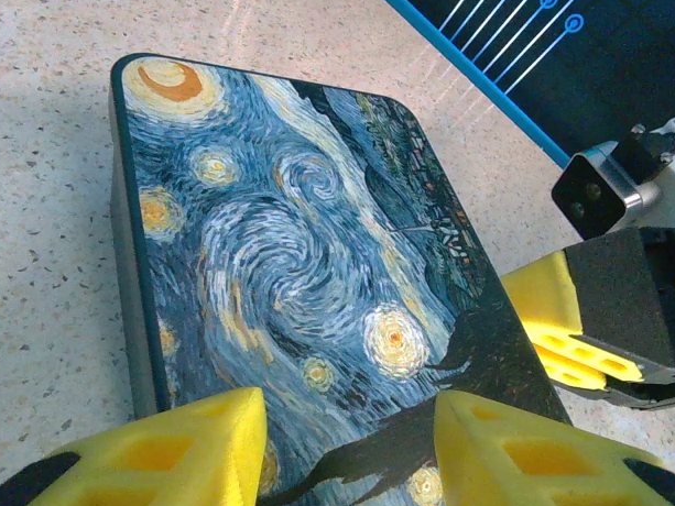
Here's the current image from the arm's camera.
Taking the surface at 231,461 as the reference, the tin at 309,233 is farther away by 68 mm.
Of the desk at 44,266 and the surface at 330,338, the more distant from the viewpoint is the desk at 44,266.
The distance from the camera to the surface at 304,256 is 134 mm.
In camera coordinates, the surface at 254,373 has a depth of 108 mm.
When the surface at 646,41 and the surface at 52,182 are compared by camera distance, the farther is the surface at 646,41.
